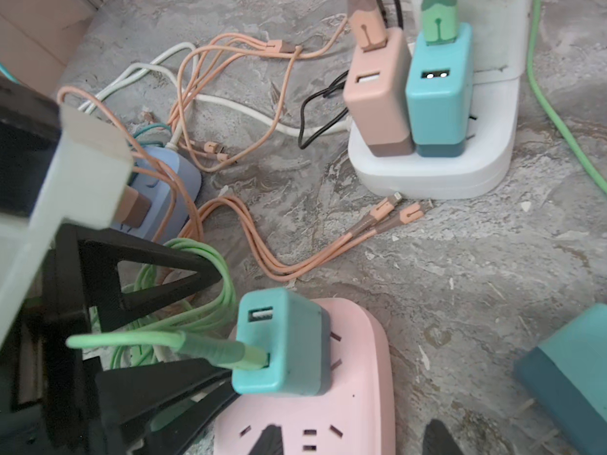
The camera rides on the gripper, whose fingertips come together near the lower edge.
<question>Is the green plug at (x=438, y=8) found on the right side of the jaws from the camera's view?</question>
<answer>yes</answer>
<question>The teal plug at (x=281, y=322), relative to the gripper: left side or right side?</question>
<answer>left</answer>
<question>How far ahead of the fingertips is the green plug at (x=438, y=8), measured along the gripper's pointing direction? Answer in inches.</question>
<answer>4.0 inches</answer>
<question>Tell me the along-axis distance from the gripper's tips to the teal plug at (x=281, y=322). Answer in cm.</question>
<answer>4.7 centimeters</answer>
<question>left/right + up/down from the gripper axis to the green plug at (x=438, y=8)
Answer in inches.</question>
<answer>right by 1.6 inches, then up by 4.4 inches</answer>
